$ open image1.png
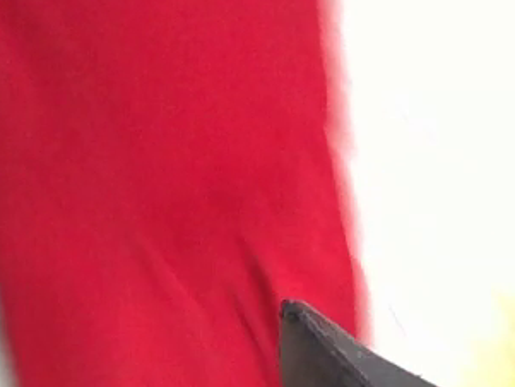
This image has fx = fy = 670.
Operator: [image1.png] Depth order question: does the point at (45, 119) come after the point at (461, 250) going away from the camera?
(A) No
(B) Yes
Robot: A
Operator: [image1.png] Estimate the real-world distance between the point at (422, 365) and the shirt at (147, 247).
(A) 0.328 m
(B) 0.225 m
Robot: A
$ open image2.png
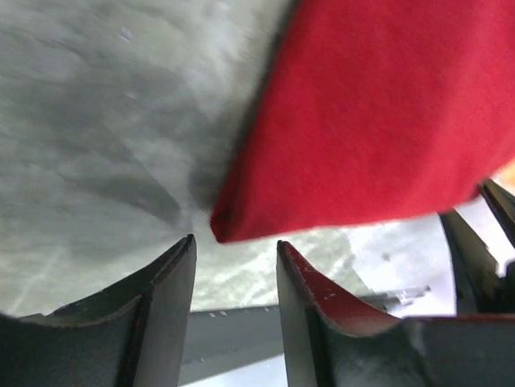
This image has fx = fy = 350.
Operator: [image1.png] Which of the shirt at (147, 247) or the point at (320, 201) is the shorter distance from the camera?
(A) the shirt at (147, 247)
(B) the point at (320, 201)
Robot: A
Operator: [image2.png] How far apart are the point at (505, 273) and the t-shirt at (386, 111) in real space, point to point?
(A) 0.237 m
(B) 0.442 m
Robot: A
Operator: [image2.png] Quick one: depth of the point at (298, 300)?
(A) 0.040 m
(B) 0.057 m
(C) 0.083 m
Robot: C
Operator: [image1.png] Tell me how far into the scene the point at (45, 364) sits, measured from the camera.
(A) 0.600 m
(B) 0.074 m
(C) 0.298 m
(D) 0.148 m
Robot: C
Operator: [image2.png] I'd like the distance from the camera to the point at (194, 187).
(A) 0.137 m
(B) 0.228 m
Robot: A
